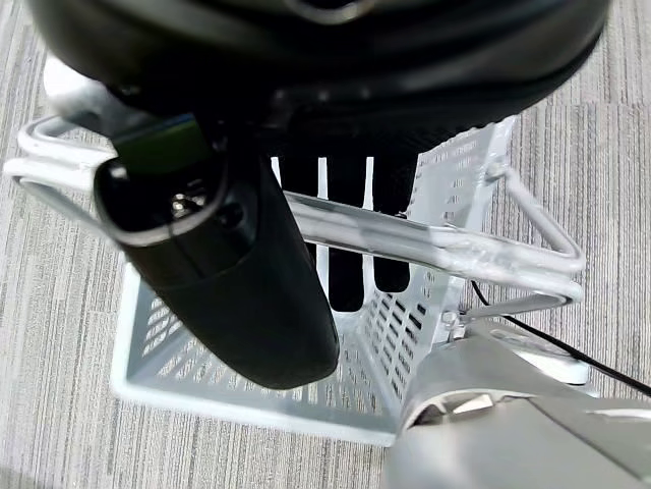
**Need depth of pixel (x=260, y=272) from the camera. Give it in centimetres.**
That's 6.5 cm.

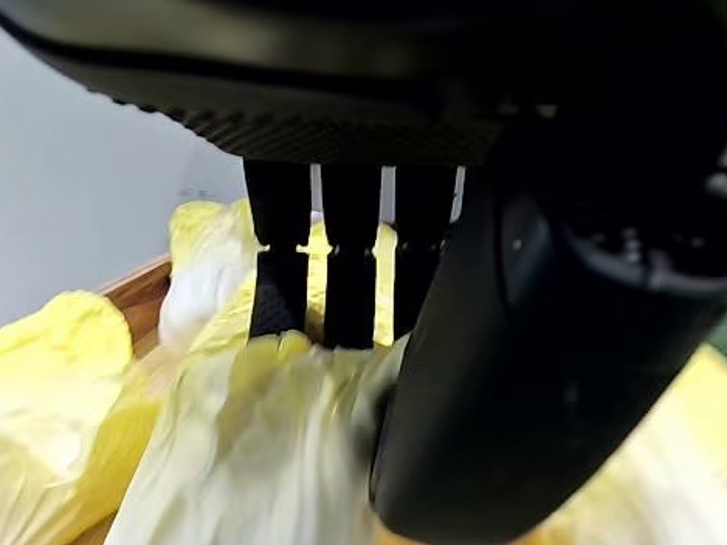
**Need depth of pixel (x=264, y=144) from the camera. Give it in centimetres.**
That's 8.1 cm.

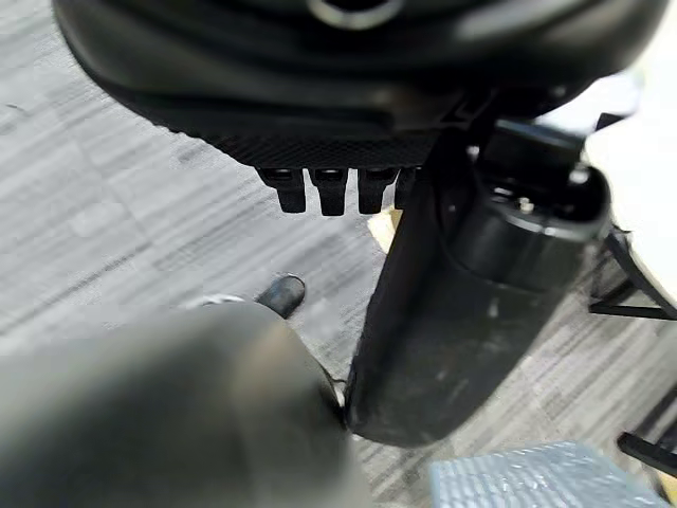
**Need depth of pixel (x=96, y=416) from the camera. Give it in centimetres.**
That's 6.4 cm.

